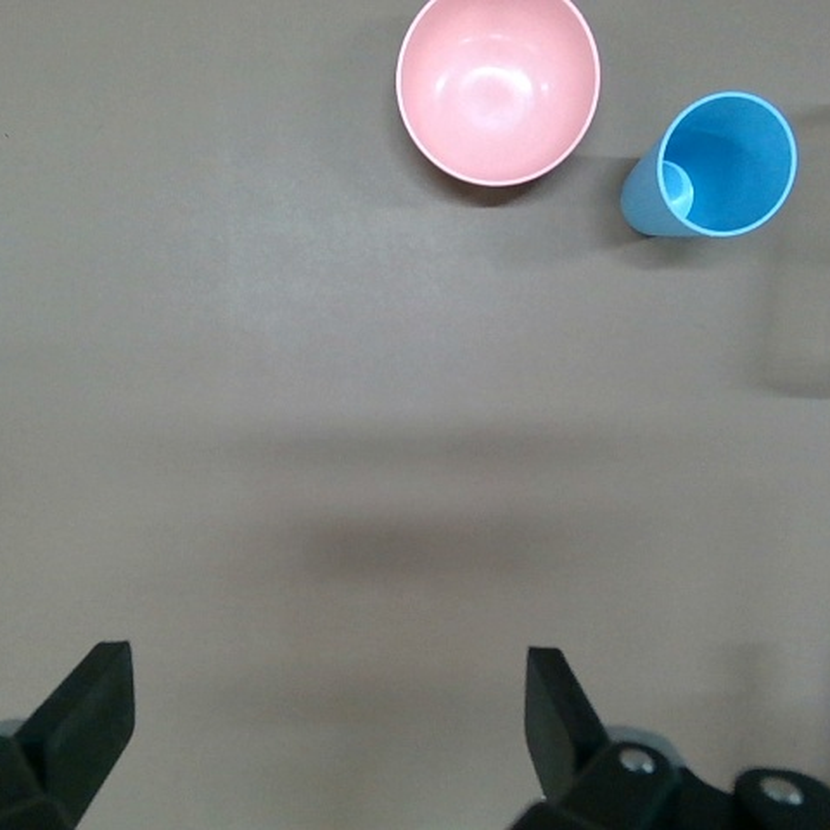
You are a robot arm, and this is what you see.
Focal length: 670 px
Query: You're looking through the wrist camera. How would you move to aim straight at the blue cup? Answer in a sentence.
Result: You point straight at the blue cup after moving 24.9 centimeters to the right and 19.4 centimeters up.
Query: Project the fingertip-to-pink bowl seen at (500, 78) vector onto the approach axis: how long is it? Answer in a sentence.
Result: The approach-axis offset between the TCP and the pink bowl is 34.5 centimeters.
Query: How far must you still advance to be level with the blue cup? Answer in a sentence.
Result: In the gripper's forward direction, the gap from the tips to the blue cup measures 31.9 centimeters.
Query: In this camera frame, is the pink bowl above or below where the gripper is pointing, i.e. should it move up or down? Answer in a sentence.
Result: To point right at the pink bowl, the image-frame shift for the gripper is up.
